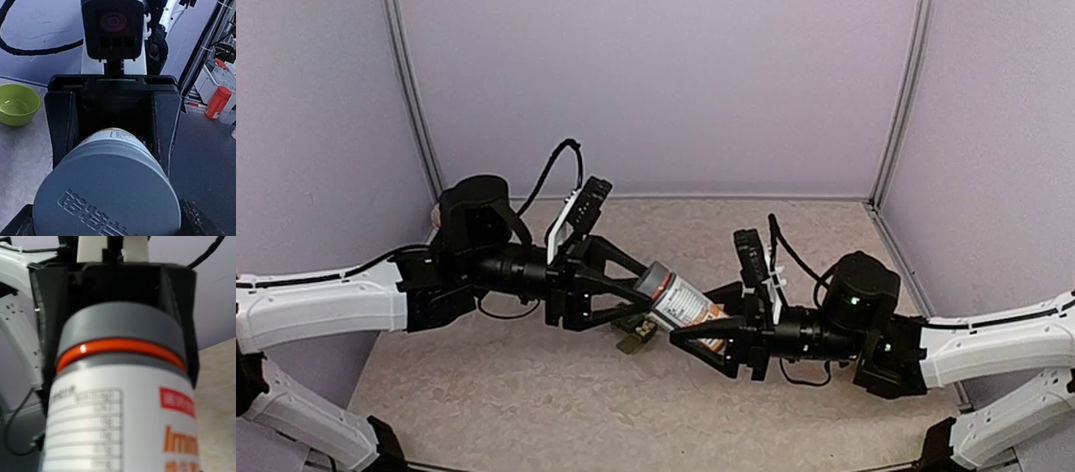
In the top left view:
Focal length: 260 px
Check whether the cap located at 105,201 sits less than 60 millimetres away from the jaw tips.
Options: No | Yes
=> Yes
